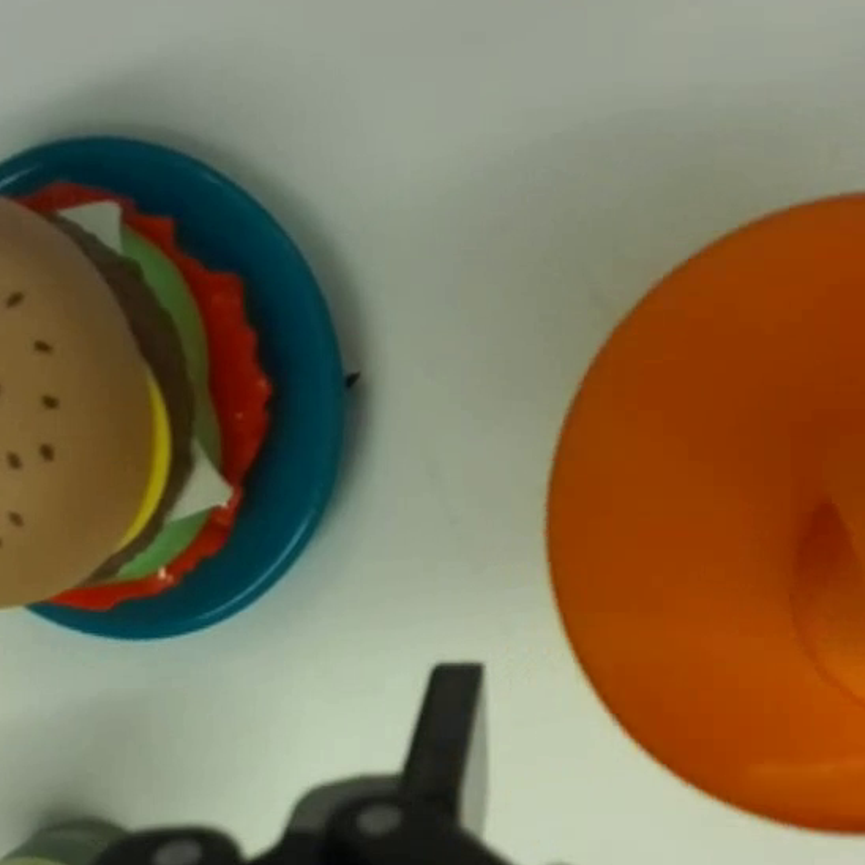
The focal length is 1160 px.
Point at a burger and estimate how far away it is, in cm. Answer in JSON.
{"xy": [11, 385], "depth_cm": 17.5}
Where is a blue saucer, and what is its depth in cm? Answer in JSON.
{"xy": [228, 235], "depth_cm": 22.0}
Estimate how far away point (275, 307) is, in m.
0.221
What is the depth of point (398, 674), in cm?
24.1
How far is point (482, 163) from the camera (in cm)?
21.9
